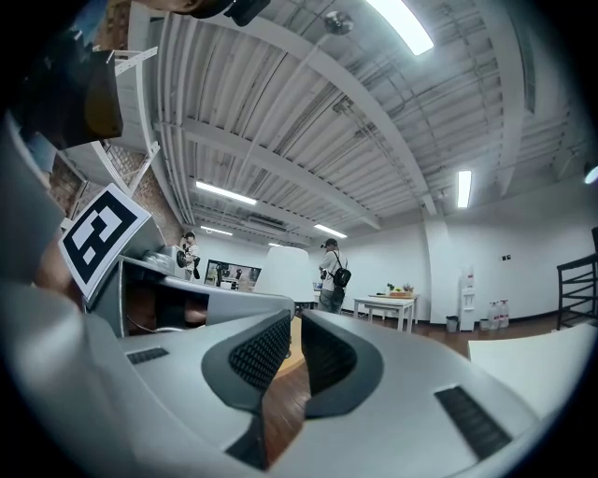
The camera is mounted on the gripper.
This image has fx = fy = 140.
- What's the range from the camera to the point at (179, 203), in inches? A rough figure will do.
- From where the picture was taken, the point at (179, 203) is about 121 in away.
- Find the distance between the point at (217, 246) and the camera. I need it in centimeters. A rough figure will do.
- The z-distance from the camera to the point at (217, 246) is 445 cm.
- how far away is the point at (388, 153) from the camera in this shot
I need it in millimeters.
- From where the picture was taken, the point at (388, 153) is about 1736 mm away.
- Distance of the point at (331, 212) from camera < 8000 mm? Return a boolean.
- True
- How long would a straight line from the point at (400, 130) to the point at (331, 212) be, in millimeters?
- Straight-line distance, the point at (400, 130) to the point at (331, 212): 2546 mm.
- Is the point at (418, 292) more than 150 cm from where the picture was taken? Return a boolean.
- True
